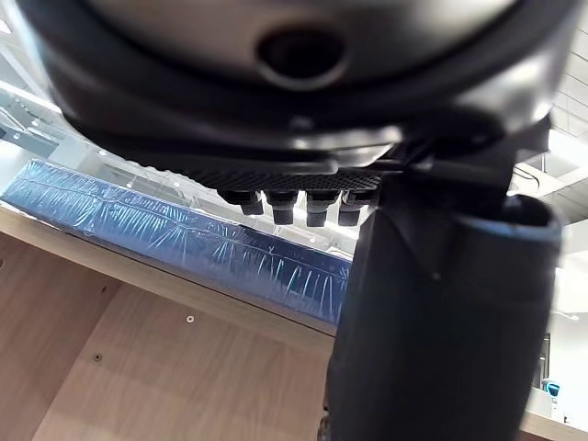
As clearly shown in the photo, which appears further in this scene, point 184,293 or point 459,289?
point 184,293

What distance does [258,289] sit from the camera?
149mm

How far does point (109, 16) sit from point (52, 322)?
1.243 ft

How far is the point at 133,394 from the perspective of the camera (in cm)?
37.5

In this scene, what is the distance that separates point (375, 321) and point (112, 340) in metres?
0.455

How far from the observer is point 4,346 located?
0.802 feet

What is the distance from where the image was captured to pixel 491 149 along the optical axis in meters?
0.050

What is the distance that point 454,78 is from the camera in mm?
42

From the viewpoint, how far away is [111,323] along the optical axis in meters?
0.391

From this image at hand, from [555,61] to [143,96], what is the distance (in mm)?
65

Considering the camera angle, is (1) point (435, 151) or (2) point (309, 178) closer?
(1) point (435, 151)

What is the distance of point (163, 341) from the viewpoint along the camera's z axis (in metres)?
0.404

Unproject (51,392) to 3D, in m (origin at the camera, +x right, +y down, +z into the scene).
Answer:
(-0.314, 0.193, 0.330)

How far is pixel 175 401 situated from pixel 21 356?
0.192 meters

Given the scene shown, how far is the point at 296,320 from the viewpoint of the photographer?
0.513ft

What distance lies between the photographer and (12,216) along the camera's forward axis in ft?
0.628

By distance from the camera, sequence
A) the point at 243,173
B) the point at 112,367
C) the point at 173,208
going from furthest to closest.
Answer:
the point at 112,367, the point at 173,208, the point at 243,173

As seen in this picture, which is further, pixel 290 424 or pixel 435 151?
pixel 290 424

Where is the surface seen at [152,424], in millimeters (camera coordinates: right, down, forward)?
(-210, 257, 374)

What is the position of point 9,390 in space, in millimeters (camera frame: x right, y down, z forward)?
(-299, 156, 264)

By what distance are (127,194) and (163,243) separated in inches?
1.73

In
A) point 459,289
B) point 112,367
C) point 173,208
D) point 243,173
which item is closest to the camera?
point 459,289
